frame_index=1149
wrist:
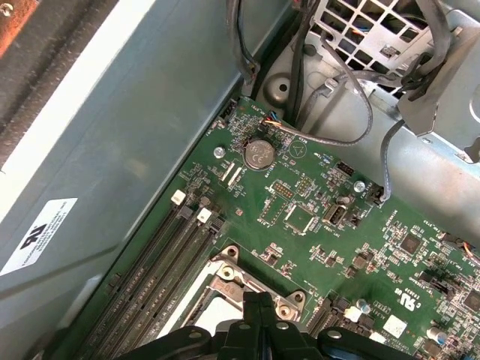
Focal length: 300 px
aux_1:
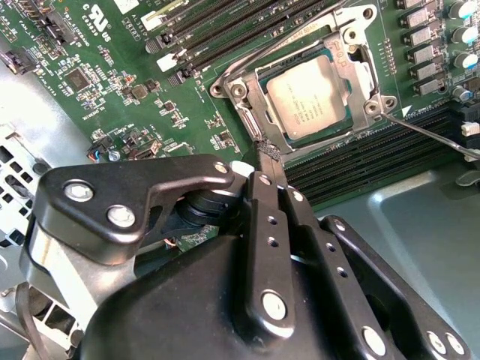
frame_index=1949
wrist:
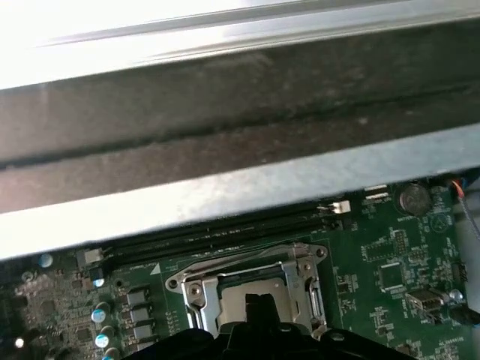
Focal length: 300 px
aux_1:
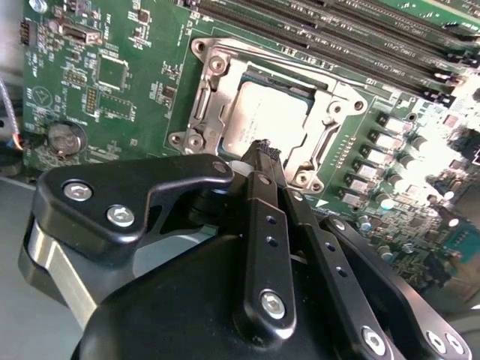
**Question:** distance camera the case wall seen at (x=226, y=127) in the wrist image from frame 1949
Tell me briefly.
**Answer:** About 3.5cm.

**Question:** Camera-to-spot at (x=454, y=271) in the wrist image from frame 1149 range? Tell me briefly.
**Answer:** It's about 20.5cm away.

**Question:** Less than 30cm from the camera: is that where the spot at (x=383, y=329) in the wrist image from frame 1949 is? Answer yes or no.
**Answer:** Yes.

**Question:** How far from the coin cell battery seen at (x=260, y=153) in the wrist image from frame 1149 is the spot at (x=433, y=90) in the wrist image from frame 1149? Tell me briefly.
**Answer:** They're about 10.4cm apart.

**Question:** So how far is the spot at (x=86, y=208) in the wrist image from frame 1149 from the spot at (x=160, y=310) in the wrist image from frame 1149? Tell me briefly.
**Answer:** About 11.4cm apart.

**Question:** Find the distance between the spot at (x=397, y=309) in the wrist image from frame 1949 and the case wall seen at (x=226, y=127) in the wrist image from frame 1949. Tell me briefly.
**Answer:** Just about 21.3cm.

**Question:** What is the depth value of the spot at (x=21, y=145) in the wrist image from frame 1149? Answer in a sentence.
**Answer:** The camera is 6.0cm from the spot at (x=21, y=145) in the wrist image from frame 1149.

